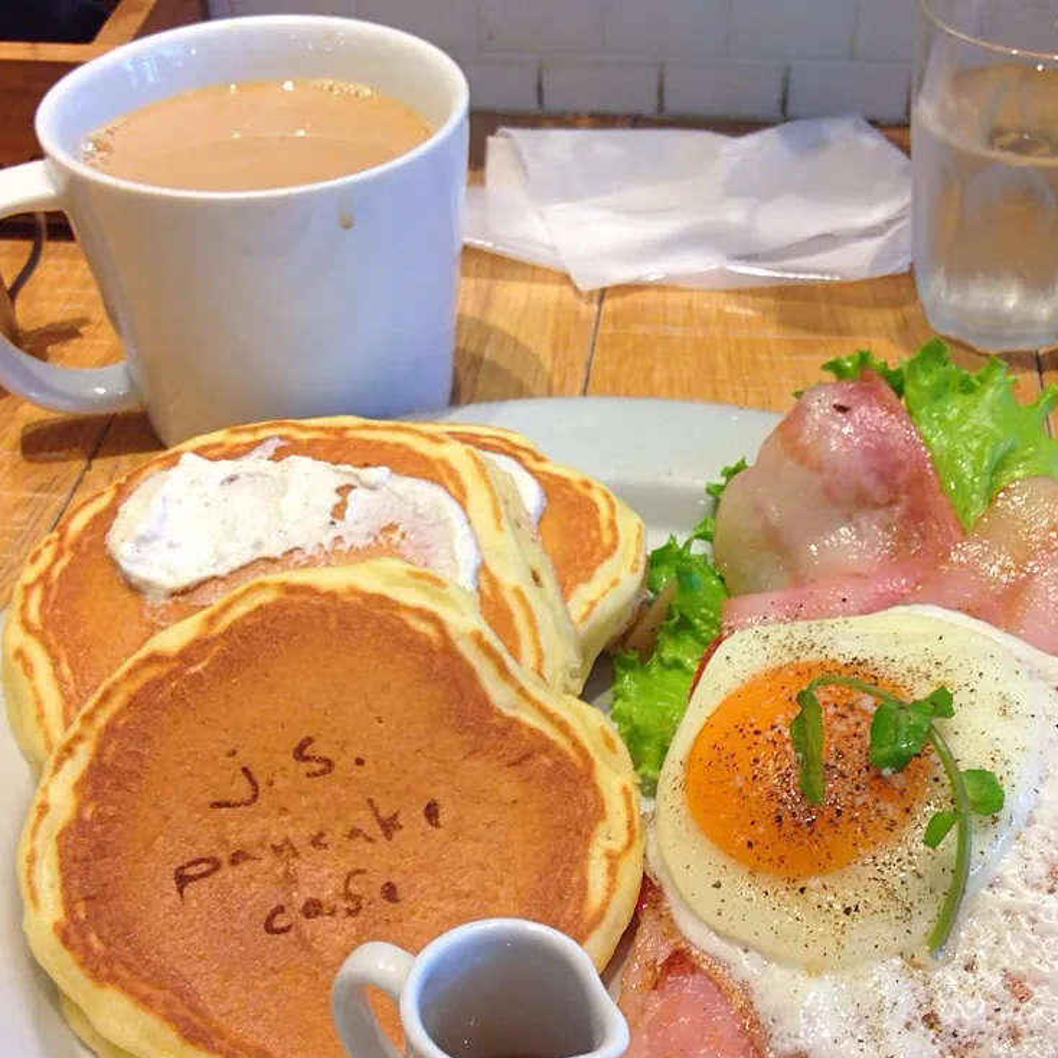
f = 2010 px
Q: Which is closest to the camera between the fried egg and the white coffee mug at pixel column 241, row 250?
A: The fried egg
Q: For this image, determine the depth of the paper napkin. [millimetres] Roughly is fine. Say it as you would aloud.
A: Five hundred seventy-four millimetres
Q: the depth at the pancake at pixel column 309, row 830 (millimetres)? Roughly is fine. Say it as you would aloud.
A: Three hundred fifty-nine millimetres
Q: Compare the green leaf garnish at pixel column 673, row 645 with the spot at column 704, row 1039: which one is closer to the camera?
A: The spot at column 704, row 1039
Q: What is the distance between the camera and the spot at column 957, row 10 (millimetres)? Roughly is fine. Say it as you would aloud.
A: Five hundred fifteen millimetres
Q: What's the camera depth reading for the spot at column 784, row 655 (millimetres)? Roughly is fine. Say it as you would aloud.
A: Three hundred ninety-four millimetres
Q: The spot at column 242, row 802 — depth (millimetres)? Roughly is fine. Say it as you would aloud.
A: Three hundred sixty millimetres
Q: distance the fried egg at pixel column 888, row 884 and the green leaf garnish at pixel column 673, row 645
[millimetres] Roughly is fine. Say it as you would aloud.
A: Eighty-two millimetres
